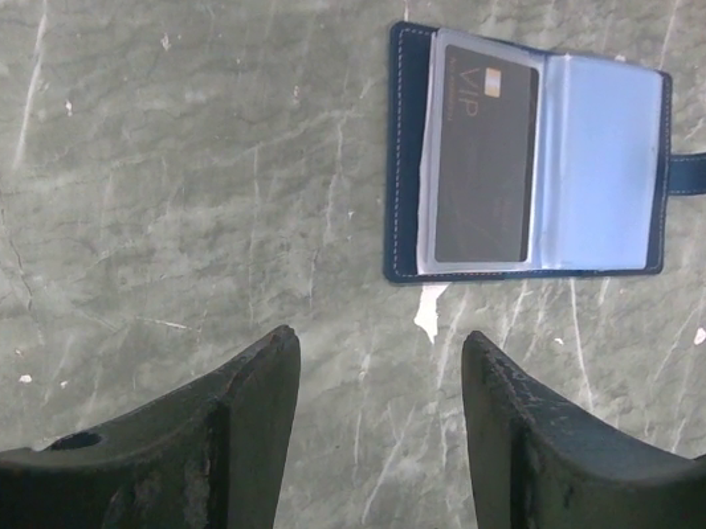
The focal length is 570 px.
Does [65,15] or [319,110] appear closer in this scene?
[65,15]

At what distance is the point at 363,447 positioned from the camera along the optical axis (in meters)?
0.240

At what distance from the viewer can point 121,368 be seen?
20.5 centimetres

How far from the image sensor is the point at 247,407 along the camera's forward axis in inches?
3.93

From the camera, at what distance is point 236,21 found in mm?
209

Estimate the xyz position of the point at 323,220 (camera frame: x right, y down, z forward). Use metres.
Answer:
(-0.011, -0.017, 0.226)

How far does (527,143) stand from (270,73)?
0.367ft

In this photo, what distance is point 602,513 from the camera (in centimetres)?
4.5

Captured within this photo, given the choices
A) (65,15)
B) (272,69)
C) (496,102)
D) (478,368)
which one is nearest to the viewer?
(478,368)

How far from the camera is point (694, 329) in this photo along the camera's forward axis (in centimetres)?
30.6

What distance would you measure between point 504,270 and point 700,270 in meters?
0.140

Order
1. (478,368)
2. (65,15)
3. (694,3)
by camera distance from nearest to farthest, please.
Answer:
(478,368) → (65,15) → (694,3)

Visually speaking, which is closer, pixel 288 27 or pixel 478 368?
pixel 478 368

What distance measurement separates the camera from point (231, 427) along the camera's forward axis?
0.090 m

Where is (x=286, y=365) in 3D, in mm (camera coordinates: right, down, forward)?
(-15, 23, 133)

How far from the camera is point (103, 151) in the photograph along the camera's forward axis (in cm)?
19.8

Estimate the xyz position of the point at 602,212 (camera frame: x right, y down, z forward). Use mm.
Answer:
(116, -25, 258)

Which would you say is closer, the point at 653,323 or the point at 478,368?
the point at 478,368

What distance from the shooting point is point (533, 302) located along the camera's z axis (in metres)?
0.265

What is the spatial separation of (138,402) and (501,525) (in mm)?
157

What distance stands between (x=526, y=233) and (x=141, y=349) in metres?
0.164

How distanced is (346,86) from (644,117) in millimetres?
146
